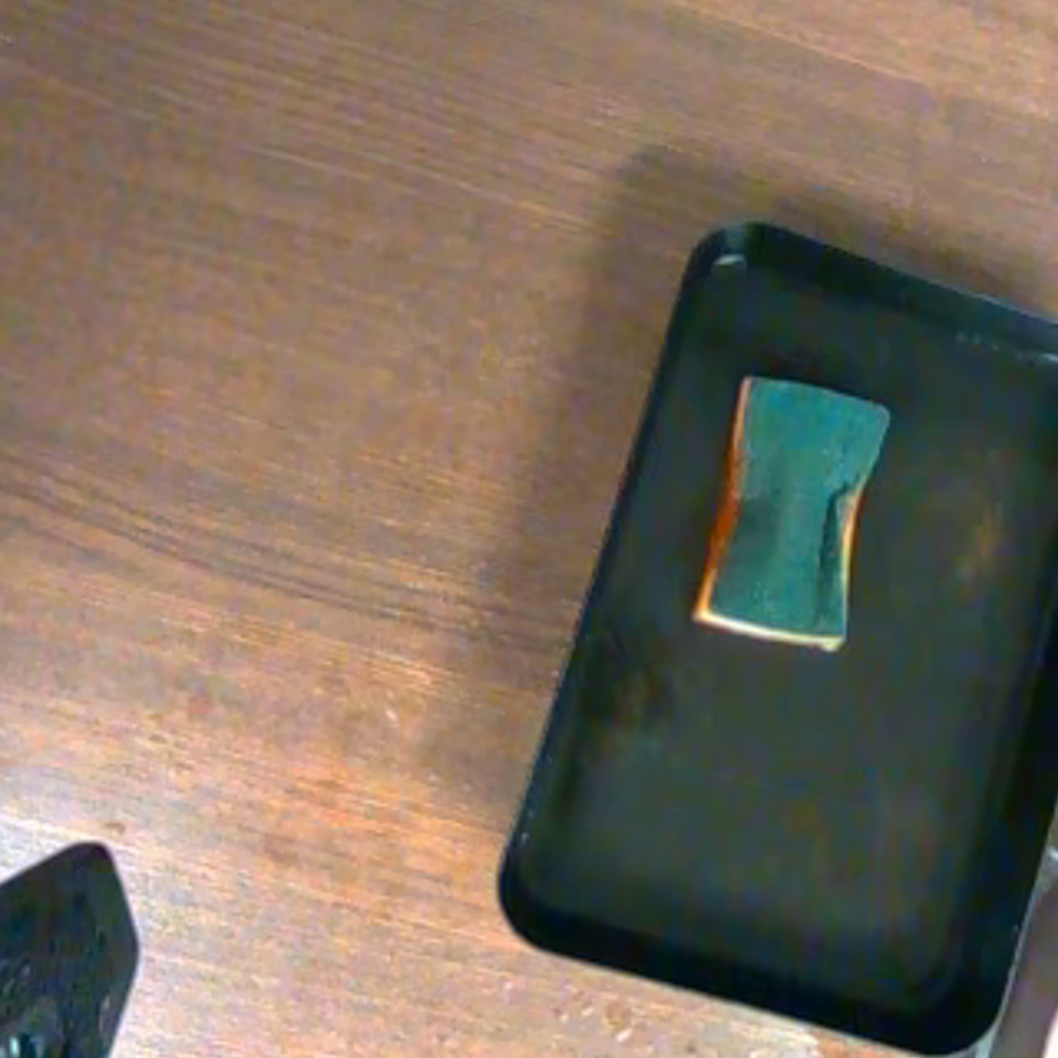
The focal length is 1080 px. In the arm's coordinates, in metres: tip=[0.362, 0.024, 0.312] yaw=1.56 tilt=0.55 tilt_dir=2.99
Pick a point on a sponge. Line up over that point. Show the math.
Sponge: at (808, 431)
Where the gripper would land: (593, 675)
Offset right in the picture ≈ 0.078 m
Offset up in the picture ≈ 0.093 m
Picture right, in the arm's axes = (cos(yaw), sin(yaw)) = (cos(1.56), sin(1.56)) = (0.011, 1.000)
Picture up, in the arm's axes = (-sin(yaw), cos(yaw)) = (-1.000, 0.011)
Move = offset right · picture right + offset up · picture up = 0.078 · (0.011, 1.000) + 0.093 · (-1.000, 0.011) = (-0.092, 0.079) m
New position = tip + move = (0.362, 0.024) + (-0.092, 0.079) = (0.270, 0.103) m
Distance to move = √((-0.092)² + 0.079²) = 0.121 m
Already lined up (within 0.02 m)? 0.121 ≥ 0.02, so no
